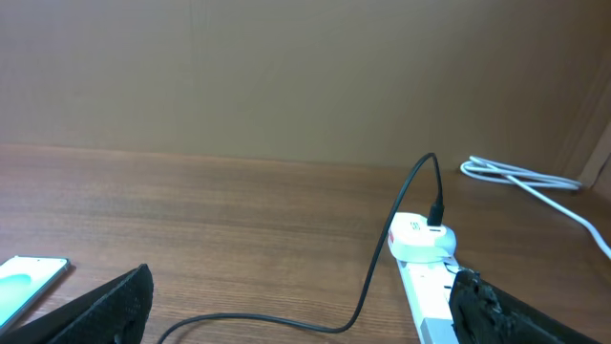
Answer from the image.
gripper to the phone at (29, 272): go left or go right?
Looks like left.
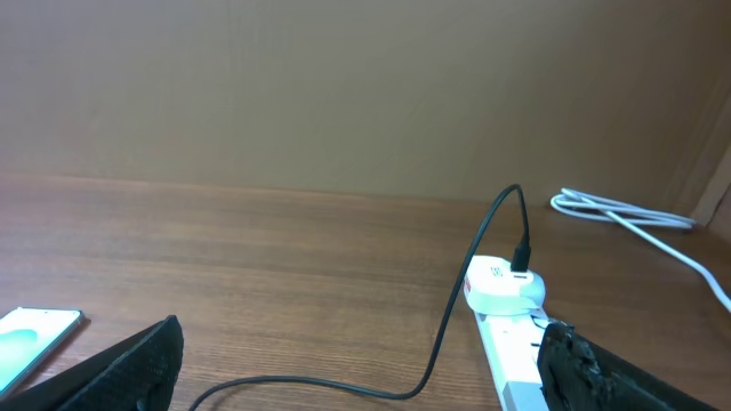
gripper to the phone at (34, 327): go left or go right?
Looks like left.
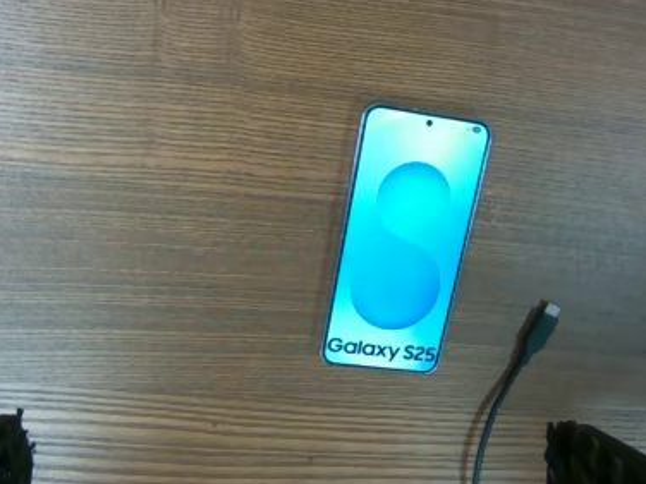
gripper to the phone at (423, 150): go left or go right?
Looks like right.
